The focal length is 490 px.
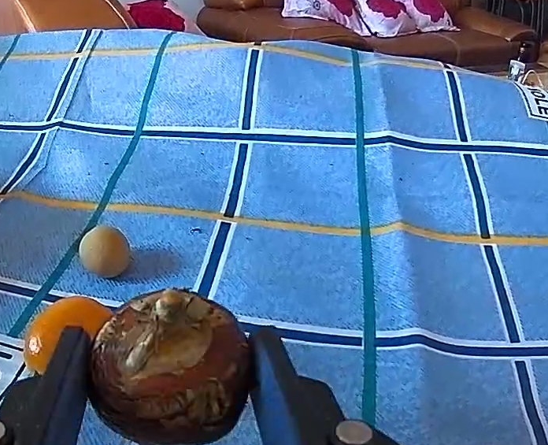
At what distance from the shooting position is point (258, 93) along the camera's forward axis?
336mm

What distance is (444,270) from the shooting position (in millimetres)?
246

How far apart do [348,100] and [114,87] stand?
178mm

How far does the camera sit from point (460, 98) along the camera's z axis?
33.7 cm

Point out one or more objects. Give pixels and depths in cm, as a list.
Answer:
- brown mangosteen (168, 369): 9.9 cm
- small tan round fruit (104, 250): 22.3 cm

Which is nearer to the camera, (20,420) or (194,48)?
(20,420)

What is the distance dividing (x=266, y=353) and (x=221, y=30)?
7.714 ft

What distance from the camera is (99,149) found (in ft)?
1.04

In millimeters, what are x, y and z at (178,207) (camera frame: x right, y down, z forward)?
(-56, -9, 279)

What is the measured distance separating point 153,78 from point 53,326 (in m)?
0.24

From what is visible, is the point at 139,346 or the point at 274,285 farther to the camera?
the point at 274,285

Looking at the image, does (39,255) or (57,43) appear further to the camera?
(57,43)

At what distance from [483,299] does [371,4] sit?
245.3 centimetres

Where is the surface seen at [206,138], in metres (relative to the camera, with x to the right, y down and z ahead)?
(-0.046, -0.058, 0.328)

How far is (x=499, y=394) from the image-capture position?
0.604ft

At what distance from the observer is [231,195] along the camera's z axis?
0.963 feet

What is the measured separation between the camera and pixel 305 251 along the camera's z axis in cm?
25.5

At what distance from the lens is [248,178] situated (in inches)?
11.93
